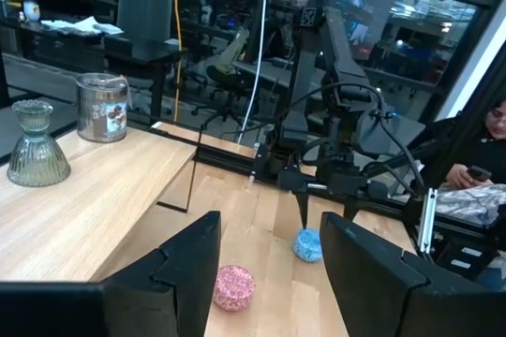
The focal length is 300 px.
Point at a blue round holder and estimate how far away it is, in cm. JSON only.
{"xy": [306, 244], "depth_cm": 55.9}
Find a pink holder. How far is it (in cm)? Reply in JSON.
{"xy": [235, 282], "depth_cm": 44.5}
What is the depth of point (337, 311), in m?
0.490
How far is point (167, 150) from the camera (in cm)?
51.9
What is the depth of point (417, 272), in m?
0.063
